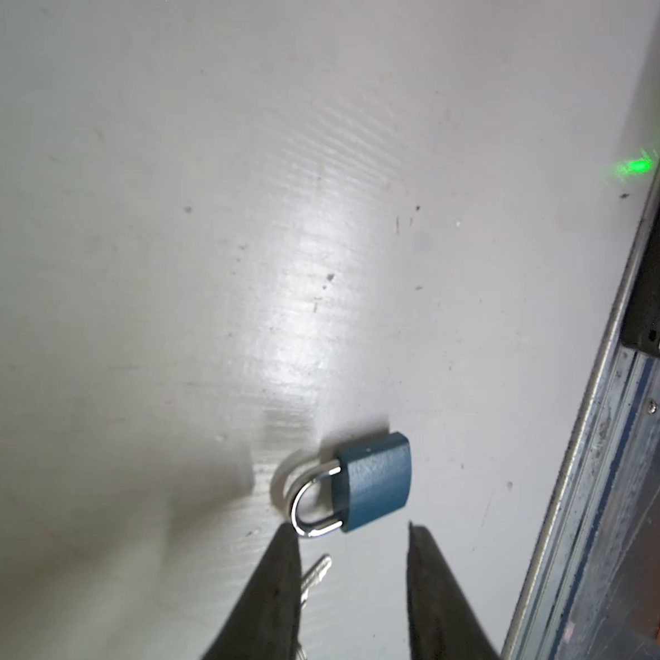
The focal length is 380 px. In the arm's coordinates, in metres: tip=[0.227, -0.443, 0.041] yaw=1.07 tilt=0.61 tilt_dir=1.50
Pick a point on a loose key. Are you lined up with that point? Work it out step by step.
Loose key: at (317, 573)
Going straight down, the gripper lands at: (307, 497)
Offset right in the picture ≈ 0.003 m
Offset up in the picture ≈ -0.028 m
Picture right, in the arm's axes = (cos(yaw), sin(yaw)) = (cos(1.07), sin(1.07)) = (0.480, 0.877)
Picture up, in the arm's axes = (-sin(yaw), cos(yaw)) = (-0.877, 0.480)
Move = offset right * picture right + offset up * picture up = 0.003 * (0.480, 0.877) + (-0.028) * (-0.877, 0.480) = (0.026, -0.011) m
New position = tip + move = (0.227, -0.443) + (0.026, -0.011) = (0.253, -0.454) m
Length of the move = sqrt(0.026^2 + (-0.011)^2) = 0.028 m
Lined up (within 0.02 m)? 0.028 >= 0.02, so no
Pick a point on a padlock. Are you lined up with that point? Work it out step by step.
Padlock: at (371, 482)
Going straight down, the gripper lands at: (307, 497)
Offset right in the picture ≈ 0.017 m
Offset up in the picture ≈ 0.004 m
Picture right, in the arm's axes = (cos(yaw), sin(yaw)) = (cos(1.07), sin(1.07)) = (0.480, 0.877)
Picture up, in the arm's axes = (-sin(yaw), cos(yaw)) = (-0.877, 0.480)
Move = offset right * picture right + offset up * picture up = 0.017 * (0.480, 0.877) + 0.004 * (-0.877, 0.480) = (0.005, 0.017) m
New position = tip + move = (0.227, -0.443) + (0.005, 0.017) = (0.232, -0.426) m
Length of the move = sqrt(0.005^2 + 0.017^2) = 0.018 m
Lined up (within 0.02 m)? 0.018 < 0.02, so yes
